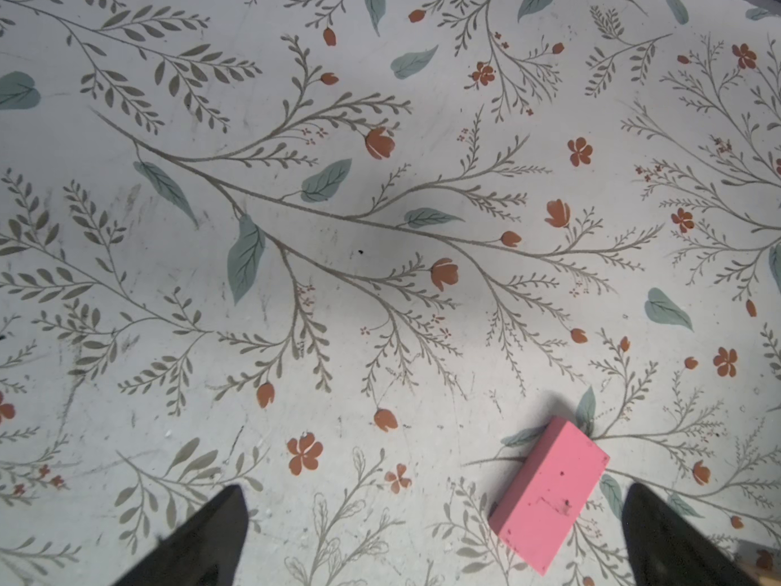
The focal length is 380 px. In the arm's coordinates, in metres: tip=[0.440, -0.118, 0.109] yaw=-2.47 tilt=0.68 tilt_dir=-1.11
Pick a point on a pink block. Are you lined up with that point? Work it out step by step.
Pink block: pixel (551, 488)
Where the gripper would land if lowered vertically: (398, 442)
Offset right in the picture ≈ 0.070 m
Offset up in the picture ≈ -0.019 m
Picture right, in the arm's axes = (cos(yaw), sin(yaw)) = (cos(-2.47), sin(-2.47)) = (-0.783, -0.622)
Picture up, in the arm's axes = (-sin(yaw), cos(yaw)) = (0.622, -0.783)
Move = offset right * picture right + offset up * picture up = 0.070 * (-0.783, -0.622) + (-0.019) * (0.622, -0.783) = (-0.067, -0.029) m
New position = tip + move = (0.440, -0.118) + (-0.067, -0.029) = (0.373, -0.147) m
Length of the move = sqrt((-0.067)^2 + (-0.029)^2) = 0.073 m
Lined up (within 0.02 m)? 0.073 >= 0.02, so no
